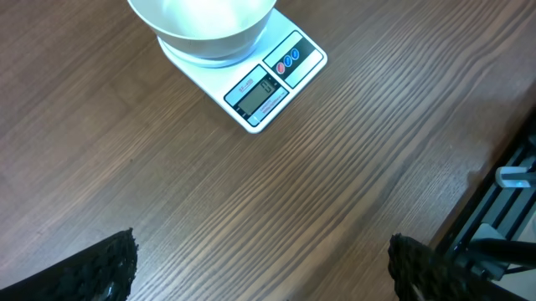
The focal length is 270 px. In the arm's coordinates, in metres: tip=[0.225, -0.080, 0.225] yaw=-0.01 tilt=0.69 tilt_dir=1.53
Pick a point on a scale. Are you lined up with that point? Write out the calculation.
Scale: pixel (261, 85)
Going straight down, the gripper lands at: (261, 224)
Offset right in the image ≈ -0.002 m
Offset up in the image ≈ 0.172 m
Image right, in the arm's axes = (cos(yaw), sin(yaw)) = (cos(-0.01), sin(-0.01)) = (1.000, -0.010)
Image up, in the arm's axes = (-sin(yaw), cos(yaw)) = (0.010, 1.000)
Move = offset right * image right + offset up * image up = -0.002 * (1.000, -0.010) + 0.172 * (0.010, 1.000) = (0.000, 0.172) m
Target = tip + move = (0.225, -0.080) + (0.000, 0.172) = (0.225, 0.092) m
Distance to move = sqrt(0.000^2 + 0.172^2) = 0.172 m
Lined up (within 0.02 m)? 0.172 >= 0.02, so no
